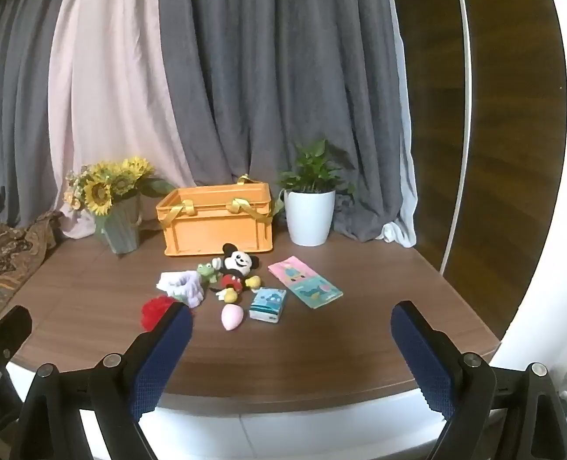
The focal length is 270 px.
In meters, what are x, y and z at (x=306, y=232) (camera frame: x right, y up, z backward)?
(0.059, -0.007, -0.705)

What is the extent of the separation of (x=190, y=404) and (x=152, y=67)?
2.834ft

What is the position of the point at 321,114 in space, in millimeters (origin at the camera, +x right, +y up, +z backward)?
(102, 312, -678)

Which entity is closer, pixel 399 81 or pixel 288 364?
pixel 288 364

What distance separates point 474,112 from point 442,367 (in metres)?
0.539

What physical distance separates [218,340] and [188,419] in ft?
0.500

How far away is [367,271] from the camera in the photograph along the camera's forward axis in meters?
0.602

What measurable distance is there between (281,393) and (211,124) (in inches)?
26.88

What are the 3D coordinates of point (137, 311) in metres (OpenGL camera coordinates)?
(-0.296, -0.165, -0.471)

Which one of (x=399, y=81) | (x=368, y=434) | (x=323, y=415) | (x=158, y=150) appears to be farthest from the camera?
(x=158, y=150)

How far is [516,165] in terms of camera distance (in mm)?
314

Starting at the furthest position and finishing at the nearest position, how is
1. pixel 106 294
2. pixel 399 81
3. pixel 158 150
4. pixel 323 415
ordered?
1. pixel 158 150
2. pixel 399 81
3. pixel 106 294
4. pixel 323 415

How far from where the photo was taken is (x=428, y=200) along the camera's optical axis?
0.613 m

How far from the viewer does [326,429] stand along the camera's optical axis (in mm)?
368

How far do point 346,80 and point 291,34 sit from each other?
8.38 inches

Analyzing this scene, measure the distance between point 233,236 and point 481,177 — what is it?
0.579 m

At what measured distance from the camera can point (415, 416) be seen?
1.235 feet

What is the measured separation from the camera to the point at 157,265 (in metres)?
0.637

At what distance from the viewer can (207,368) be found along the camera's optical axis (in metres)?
0.363

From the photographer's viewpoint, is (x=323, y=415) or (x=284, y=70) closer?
(x=323, y=415)

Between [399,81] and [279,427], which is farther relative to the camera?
[399,81]

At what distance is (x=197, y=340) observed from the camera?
0.415m

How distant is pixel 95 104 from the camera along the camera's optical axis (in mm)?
620
